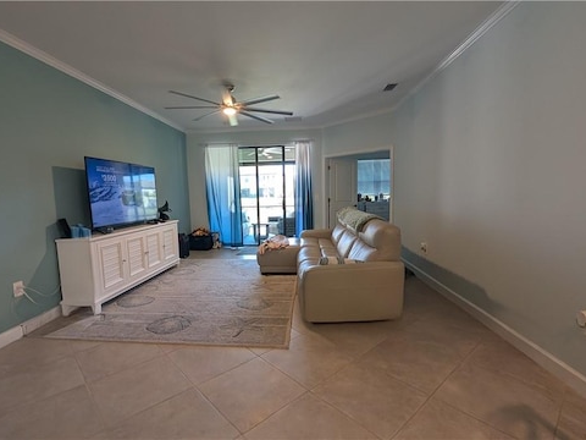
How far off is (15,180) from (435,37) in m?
3.93

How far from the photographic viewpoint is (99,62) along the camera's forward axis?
2696 mm

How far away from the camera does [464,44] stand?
2.61 meters

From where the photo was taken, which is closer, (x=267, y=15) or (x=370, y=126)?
(x=267, y=15)

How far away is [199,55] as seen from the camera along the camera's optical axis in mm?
2648

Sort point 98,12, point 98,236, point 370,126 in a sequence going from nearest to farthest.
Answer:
point 98,12
point 98,236
point 370,126

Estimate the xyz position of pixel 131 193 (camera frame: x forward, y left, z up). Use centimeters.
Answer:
(346, 214, 35)

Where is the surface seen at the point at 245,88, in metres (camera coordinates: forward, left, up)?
(3.55, 0.64, 1.73)

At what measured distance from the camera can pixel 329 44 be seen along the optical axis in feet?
8.45

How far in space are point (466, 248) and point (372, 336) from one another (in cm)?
132

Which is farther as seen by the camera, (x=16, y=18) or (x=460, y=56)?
(x=460, y=56)

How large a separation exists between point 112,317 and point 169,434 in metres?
1.73

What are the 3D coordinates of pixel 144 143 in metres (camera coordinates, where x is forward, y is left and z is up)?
(4.25, 2.41, 1.23)

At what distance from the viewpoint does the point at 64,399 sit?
1.56 metres

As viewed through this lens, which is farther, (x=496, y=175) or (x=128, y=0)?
(x=496, y=175)

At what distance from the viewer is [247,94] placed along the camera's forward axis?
3762 mm

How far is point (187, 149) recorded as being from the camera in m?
5.81

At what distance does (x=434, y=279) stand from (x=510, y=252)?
4.33 ft

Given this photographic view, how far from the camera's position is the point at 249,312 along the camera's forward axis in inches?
107

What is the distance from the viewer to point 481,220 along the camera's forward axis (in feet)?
8.26

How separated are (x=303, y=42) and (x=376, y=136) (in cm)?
270

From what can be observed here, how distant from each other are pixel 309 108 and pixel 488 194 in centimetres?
301

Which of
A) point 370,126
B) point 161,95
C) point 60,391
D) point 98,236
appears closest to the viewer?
point 60,391
